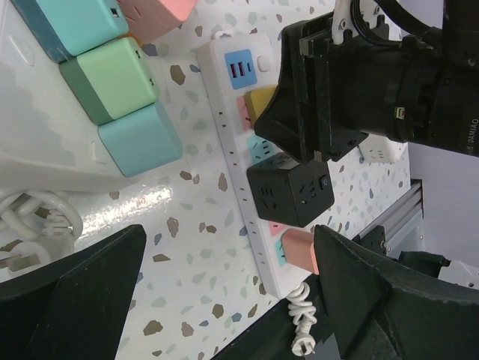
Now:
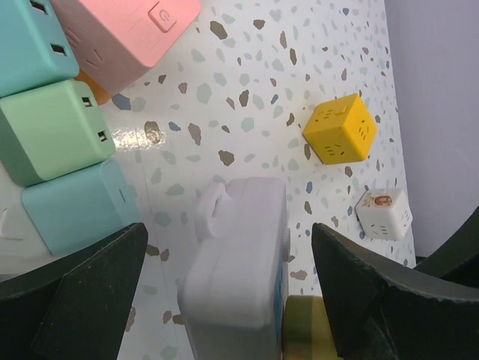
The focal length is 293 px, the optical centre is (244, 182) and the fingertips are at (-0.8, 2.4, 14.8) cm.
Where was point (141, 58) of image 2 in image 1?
[176, 13]
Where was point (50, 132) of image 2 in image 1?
[116, 81]
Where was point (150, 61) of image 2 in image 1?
[183, 15]
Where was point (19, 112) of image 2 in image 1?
[91, 66]
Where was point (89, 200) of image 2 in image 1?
[149, 133]
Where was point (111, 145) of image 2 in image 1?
[157, 89]
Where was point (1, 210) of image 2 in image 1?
[90, 142]
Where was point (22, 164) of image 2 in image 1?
[97, 107]
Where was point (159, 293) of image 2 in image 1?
[194, 208]
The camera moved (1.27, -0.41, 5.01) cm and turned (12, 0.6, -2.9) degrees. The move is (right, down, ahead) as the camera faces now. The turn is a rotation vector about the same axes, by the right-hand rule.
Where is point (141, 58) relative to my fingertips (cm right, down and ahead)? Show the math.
Same point in image 1: (176, 13)
Lens distortion: small
With the camera's turn undone = (176, 13) rotated by (-12, -0.6, 2.9) degrees = (185, 84)
Parallax in x = 185 - 141 = 44 px
Pixels from centre = 185 - 244 = -59 px
Depth = (focal length × move right - pixels from centre × move ahead) / parallax = (293 × 1.27 - (-59) × 5.01) / 44 = (372.11 - (-295.59)) / 44 = 667.7 / 44 = 15.2 cm
Right of the camera = (x - centre x) × depth / focal length = (141 - 244) × 15.2 / 293 = -5.3 cm
Down from the camera = (y - centre y) × depth / focal length = (58 - 182) × 15.2 / 293 = -6.4 cm
Offset = (right, down, depth) - fingertips = (-5.3, -6.4, 15.2) - (-0.8, 2.4, 14.8) = (-4.5, -8.8, 0.4) cm
Between the fingers? no
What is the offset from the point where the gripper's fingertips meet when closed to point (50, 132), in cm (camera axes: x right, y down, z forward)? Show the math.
Same point in image 1: (116, 81)
Lens distortion: small
With the camera's turn undone = (116, 81) rotated by (-12, -0.6, 2.9) degrees = (122, 140)
Parallax in x = 122 - 50 = 72 px
Pixels from centre = 122 - 244 = -122 px
Depth = (focal length × move right - pixels from centre × move ahead) / parallax = (293 × 1.27 - (-122) × 5.01) / 72 = (372.11 - (-611.22)) / 72 = 983.33 / 72 = 13.7 cm
Right of the camera = (x - centre x) × depth / focal length = (50 - 244) × 13.7 / 293 = -9.1 cm
Down from the camera = (y - centre y) × depth / focal length = (132 - 182) × 13.7 / 293 = -2.3 cm
Offset = (right, down, depth) - fingertips = (-9.1, -2.3, 13.7) - (-0.8, 2.4, 14.8) = (-8.3, -4.7, -1.1) cm
Between the fingers? no
